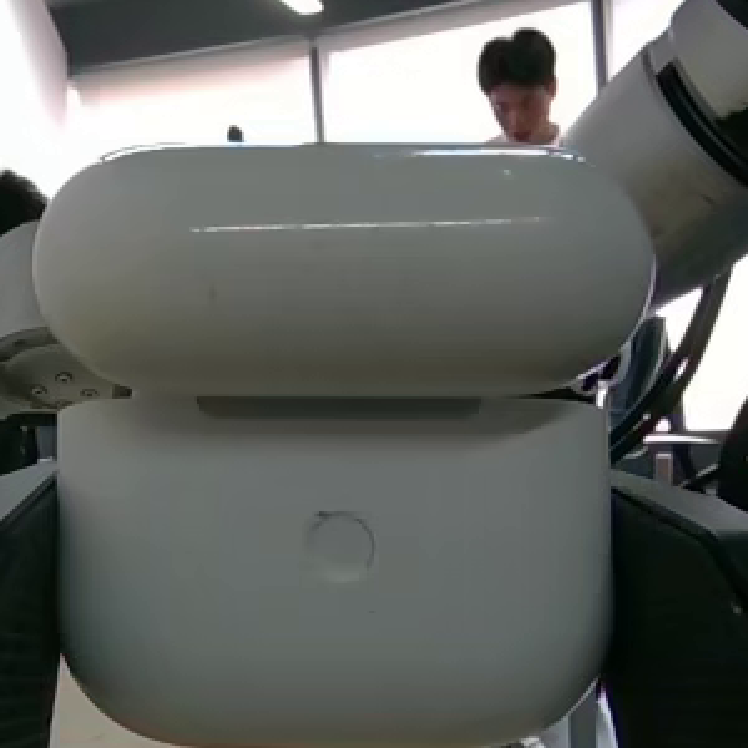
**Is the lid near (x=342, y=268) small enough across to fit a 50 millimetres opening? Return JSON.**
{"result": true}

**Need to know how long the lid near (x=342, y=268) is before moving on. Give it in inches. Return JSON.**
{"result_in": 2}

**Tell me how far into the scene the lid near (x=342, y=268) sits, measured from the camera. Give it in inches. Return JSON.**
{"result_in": 3}

